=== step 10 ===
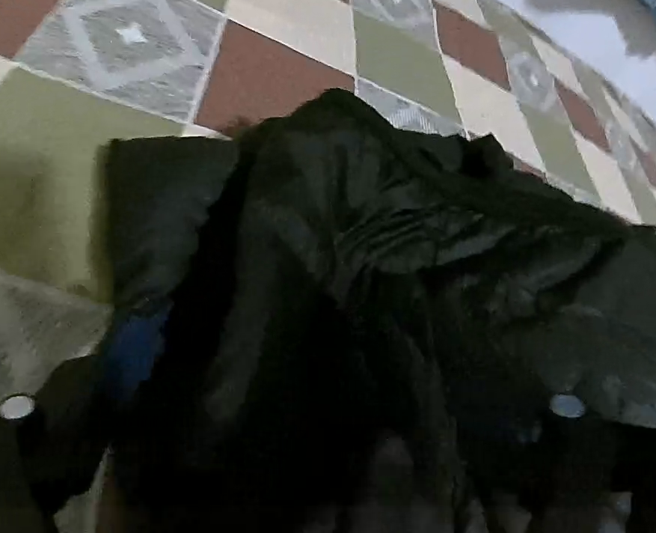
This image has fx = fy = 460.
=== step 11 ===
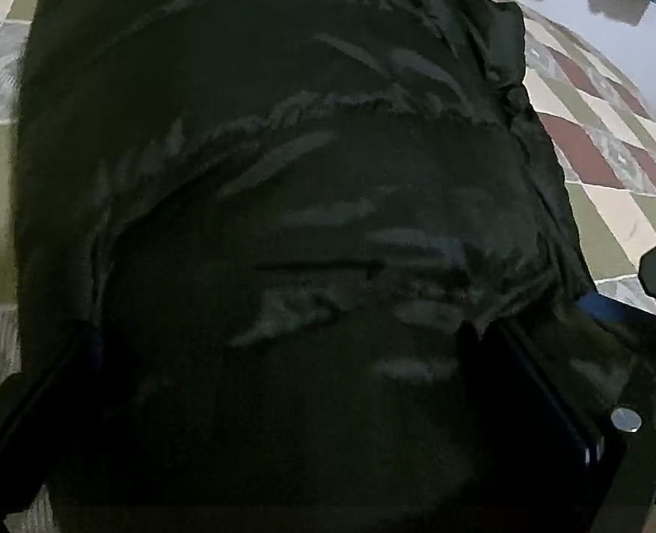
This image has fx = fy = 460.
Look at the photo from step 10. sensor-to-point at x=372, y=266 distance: 196 millimeters.
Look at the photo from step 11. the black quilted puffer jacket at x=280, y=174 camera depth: 111 millimeters.
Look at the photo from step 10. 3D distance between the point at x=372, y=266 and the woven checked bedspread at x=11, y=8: 242 millimeters.
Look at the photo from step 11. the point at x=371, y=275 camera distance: 107 millimeters.
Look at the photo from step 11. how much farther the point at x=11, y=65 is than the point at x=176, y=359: 112 millimeters.
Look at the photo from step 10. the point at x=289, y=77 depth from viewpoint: 266 millimeters.
